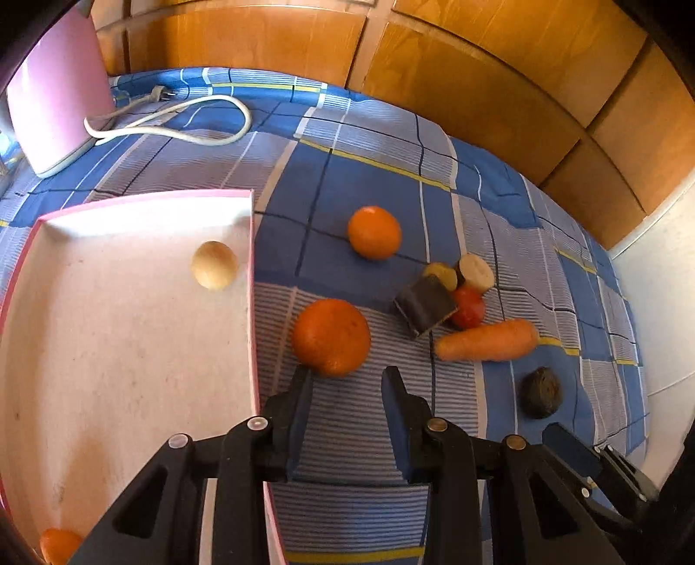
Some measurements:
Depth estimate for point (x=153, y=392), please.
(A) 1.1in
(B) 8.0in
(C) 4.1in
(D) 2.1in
C
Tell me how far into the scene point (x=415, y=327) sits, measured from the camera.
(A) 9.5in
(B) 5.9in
B
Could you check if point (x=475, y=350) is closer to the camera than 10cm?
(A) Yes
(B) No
B
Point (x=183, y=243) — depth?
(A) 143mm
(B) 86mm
A
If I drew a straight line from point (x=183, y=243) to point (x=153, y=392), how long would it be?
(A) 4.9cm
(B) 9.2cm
B
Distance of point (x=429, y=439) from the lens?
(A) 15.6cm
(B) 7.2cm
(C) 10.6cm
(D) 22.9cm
B
